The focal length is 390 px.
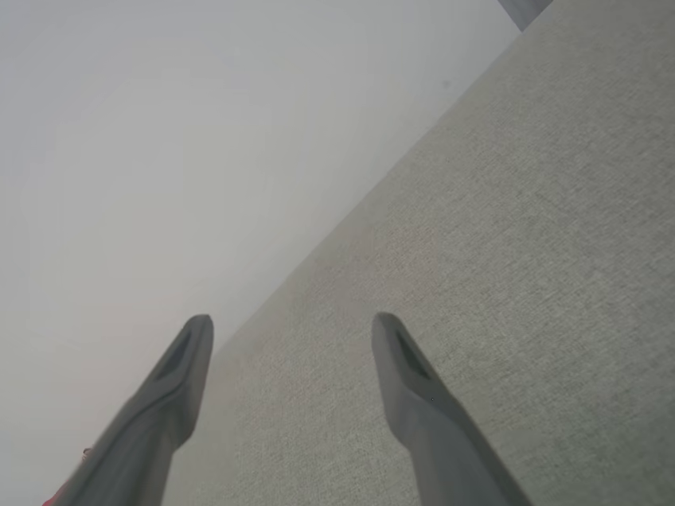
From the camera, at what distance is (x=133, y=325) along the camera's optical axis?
0.630 m

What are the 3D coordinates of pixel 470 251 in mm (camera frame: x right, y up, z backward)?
(79, 1, -249)

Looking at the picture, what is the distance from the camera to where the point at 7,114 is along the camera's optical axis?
0.448 m

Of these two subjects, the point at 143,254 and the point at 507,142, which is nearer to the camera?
the point at 507,142

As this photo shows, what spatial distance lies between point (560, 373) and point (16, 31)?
0.616m

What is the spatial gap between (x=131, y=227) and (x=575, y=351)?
55.9 cm

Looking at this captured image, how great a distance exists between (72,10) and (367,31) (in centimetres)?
35.3

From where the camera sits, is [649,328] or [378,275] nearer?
[649,328]

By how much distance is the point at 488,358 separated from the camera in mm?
203

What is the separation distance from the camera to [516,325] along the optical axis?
0.662ft

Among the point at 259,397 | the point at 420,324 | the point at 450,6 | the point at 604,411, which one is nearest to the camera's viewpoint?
the point at 604,411

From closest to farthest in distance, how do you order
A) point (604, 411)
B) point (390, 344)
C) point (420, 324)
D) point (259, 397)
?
point (390, 344)
point (604, 411)
point (420, 324)
point (259, 397)

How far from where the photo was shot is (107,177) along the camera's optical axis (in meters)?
0.511

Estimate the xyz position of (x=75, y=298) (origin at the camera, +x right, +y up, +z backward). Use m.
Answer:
(-0.428, -0.075, -0.586)

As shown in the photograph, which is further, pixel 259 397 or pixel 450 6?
pixel 450 6

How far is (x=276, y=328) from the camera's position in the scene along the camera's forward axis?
0.395m

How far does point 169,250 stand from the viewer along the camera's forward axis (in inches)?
22.83

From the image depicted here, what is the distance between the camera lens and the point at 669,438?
0.467ft

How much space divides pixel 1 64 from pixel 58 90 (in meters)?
0.071

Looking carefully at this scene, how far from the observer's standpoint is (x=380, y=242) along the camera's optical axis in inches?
13.23

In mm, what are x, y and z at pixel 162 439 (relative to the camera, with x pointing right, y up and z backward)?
(-34, -37, -72)

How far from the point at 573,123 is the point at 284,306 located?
0.284 metres

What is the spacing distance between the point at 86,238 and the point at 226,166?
0.243 metres
